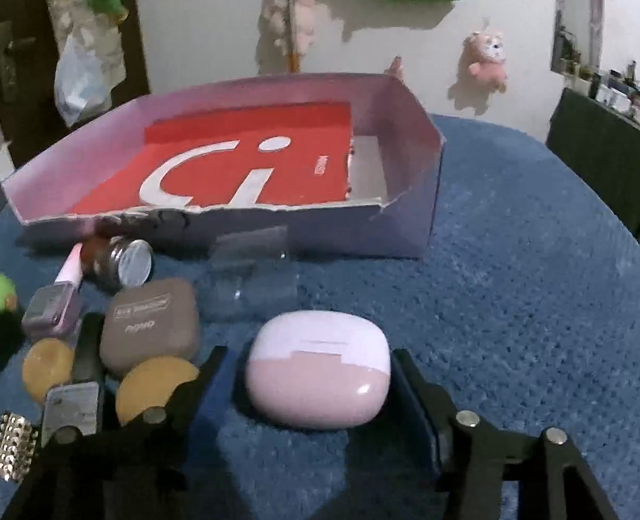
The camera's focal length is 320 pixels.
If you measured from the camera, would point column 161, row 364 or point column 235, row 275 be closer? Answer: point column 161, row 364
is point column 357, row 11 behind point column 204, row 71 depth-wise Answer: nope
Which of these is closer to the viewer: point column 495, row 414 or point column 335, row 237? Answer: point column 495, row 414
is the camera less than 7 cm away from point column 471, row 273 Answer: nope
Any idea how far point column 235, row 275 is from point column 335, row 237? Answer in centimetres. Digits only. Answer: 5.6
how far point column 204, row 71 from point column 471, row 273
Answer in centimetres. Digits only. Answer: 138.6
